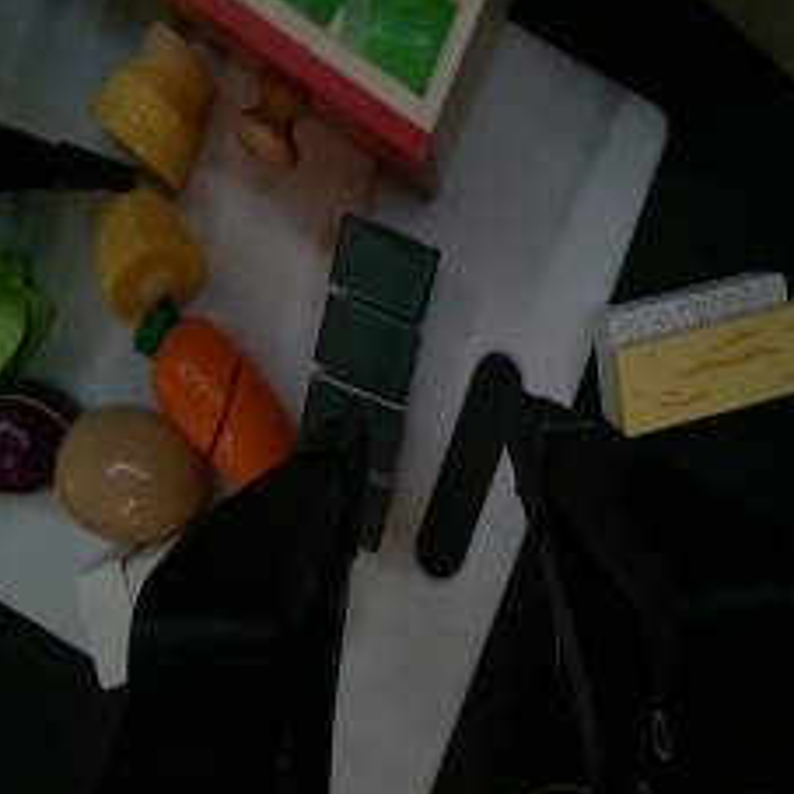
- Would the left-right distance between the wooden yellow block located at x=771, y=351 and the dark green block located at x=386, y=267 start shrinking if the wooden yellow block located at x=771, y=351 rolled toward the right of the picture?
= no
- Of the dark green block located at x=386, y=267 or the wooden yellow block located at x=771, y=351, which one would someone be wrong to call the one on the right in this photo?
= the dark green block
